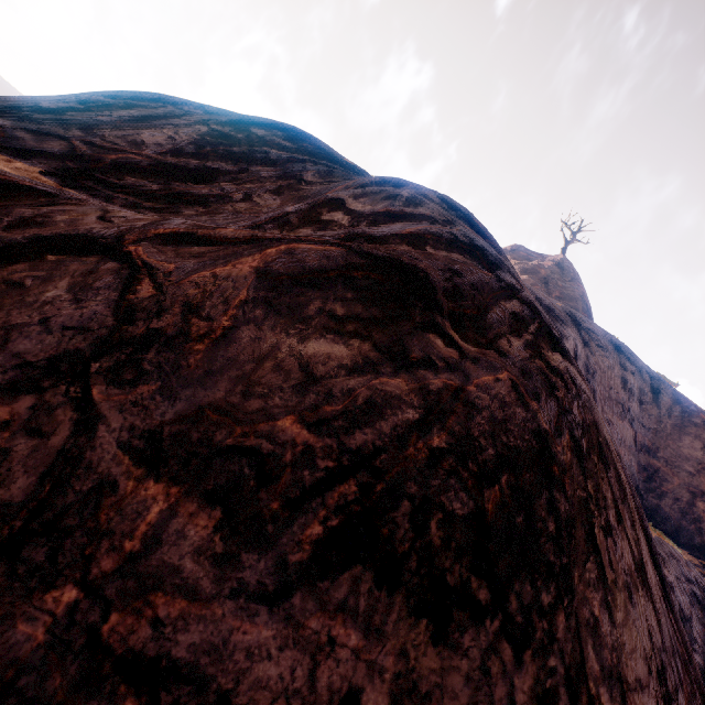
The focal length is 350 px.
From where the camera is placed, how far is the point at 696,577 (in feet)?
30.0

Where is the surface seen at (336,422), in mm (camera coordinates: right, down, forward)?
(-36, 158, 798)

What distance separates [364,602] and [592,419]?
1.09m

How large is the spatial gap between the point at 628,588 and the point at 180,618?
1.20 meters

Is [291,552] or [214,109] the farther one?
[214,109]

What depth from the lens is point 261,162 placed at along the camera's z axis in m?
3.74

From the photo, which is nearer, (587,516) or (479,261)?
(587,516)

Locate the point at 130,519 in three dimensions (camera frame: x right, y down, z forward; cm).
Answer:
(-39, 29, 62)

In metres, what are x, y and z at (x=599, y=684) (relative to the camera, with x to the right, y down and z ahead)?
(0.58, 0.77, 0.82)

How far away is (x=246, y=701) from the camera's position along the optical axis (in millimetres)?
523

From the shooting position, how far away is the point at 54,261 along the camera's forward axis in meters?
0.94

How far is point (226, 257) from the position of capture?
108 centimetres

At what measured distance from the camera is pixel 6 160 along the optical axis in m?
2.41

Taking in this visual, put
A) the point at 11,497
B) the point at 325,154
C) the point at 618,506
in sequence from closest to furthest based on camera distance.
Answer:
the point at 11,497 → the point at 618,506 → the point at 325,154

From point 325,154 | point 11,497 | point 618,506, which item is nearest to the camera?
point 11,497

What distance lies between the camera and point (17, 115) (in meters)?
3.91

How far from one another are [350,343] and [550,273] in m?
25.7

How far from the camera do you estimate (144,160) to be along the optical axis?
127 inches

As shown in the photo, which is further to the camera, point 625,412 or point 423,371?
point 625,412

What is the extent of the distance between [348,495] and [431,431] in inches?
10.6

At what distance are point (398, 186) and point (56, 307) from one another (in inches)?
114

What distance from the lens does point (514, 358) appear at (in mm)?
1163

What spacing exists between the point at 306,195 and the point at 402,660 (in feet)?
10.6
